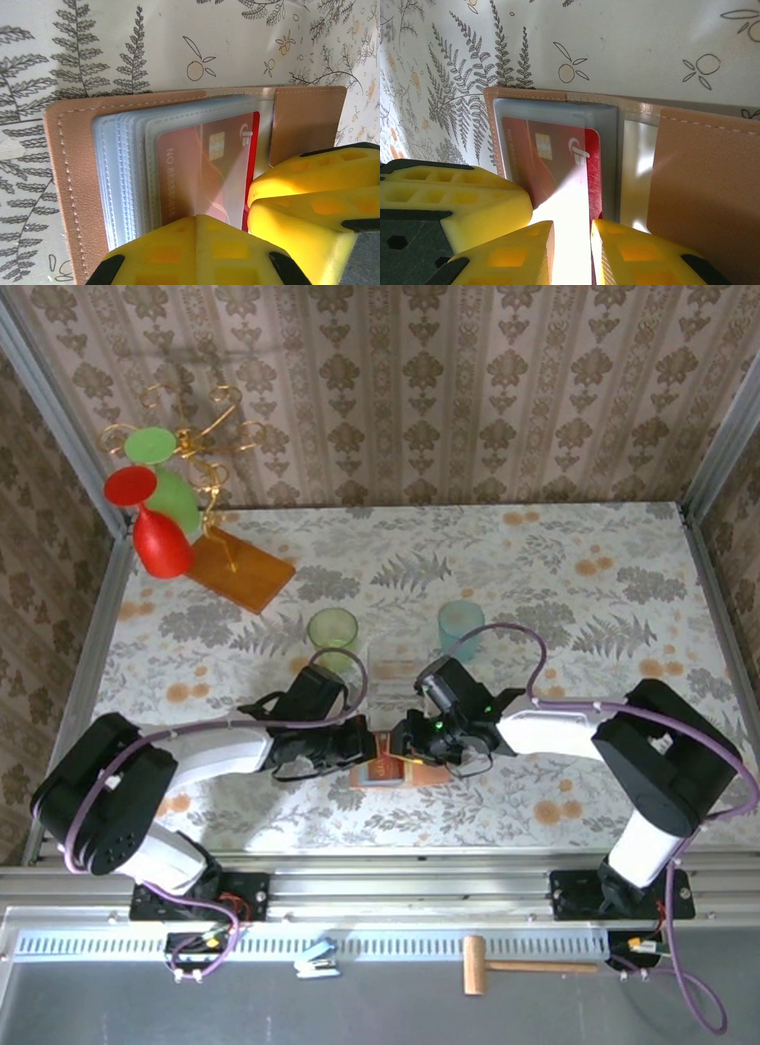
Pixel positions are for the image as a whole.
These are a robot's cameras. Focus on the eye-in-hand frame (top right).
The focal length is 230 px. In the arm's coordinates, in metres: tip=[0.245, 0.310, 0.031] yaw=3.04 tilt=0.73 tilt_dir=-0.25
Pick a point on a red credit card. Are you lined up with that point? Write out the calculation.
Red credit card: pixel (552, 160)
Where the gripper would land, going straight down: (581, 225)
Offset right in the picture ≈ -0.014 m
Offset up in the picture ≈ 0.026 m
Picture right, in the arm's axes = (cos(yaw), sin(yaw)) = (cos(3.04), sin(3.04)) = (-0.995, 0.101)
Picture up, in the arm's axes = (-sin(yaw), cos(yaw)) = (-0.101, -0.995)
Move = offset right · picture right + offset up · picture up = -0.014 · (-0.995, 0.101) + 0.026 · (-0.101, -0.995) = (0.011, -0.027) m
New position = tip + move = (0.245, 0.310) + (0.011, -0.027) = (0.256, 0.283) m
Length of the move = √(0.011² + (-0.027)²) = 0.029 m
Lined up (within 0.02 m)? 0.029 ≥ 0.02, so no
